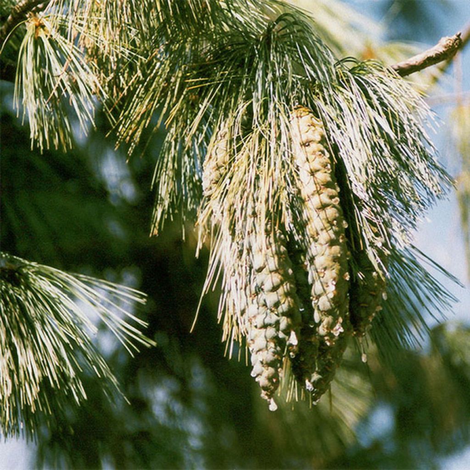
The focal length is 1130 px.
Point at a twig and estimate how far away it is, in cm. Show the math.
Position in the image: (431, 56)
Edges: (397, 73), (467, 39)
Apparent span = sqrt((467 - 397)^2 + (73 - 39)^2) = 78 px
Real span ≈ 6.1 cm
Distance from the camera = focal length * real span / apparent span = 1130 * 6.1 / 78 = 88.4 cm
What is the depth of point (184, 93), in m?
0.915
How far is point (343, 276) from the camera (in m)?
0.773
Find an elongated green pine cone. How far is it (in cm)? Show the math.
Position in the image: (321, 248)
Edges: (310, 111), (327, 388)
Apparent span = sqrt((327 - 310)^2 + (388 - 111)^2) = 278 px
Real span ≈ 19.3 cm
Distance from the camera = focal length * real span / apparent span = 1130 * 19.3 / 278 = 78.4 cm
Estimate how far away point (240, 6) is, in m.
0.961
